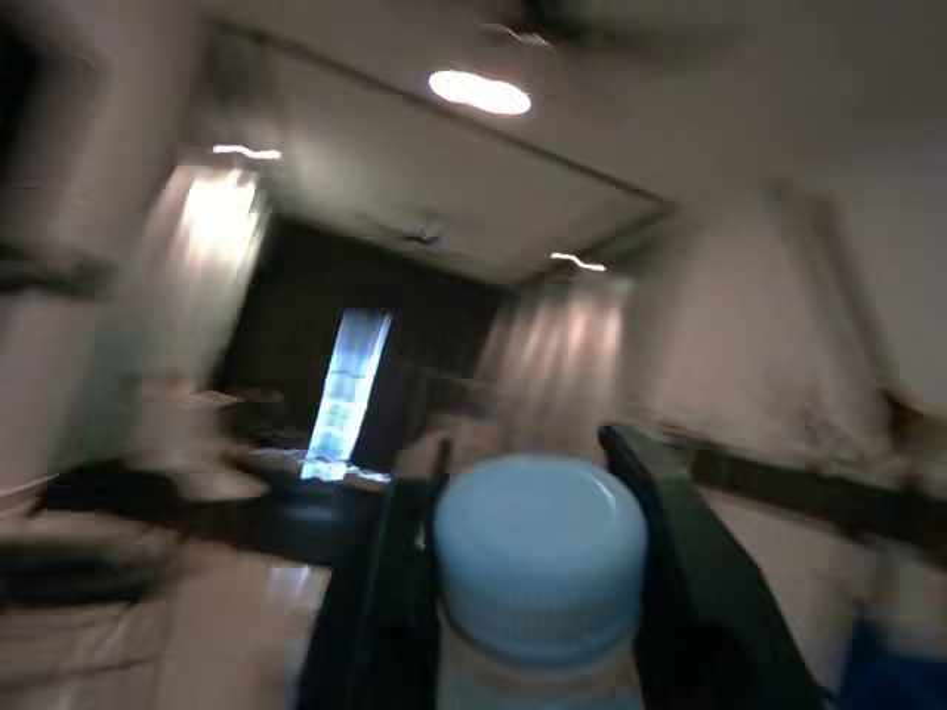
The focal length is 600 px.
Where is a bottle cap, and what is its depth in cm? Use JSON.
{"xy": [540, 540], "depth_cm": 7.3}
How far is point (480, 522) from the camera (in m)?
0.077
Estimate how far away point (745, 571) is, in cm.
7.4
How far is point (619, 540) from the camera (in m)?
0.073
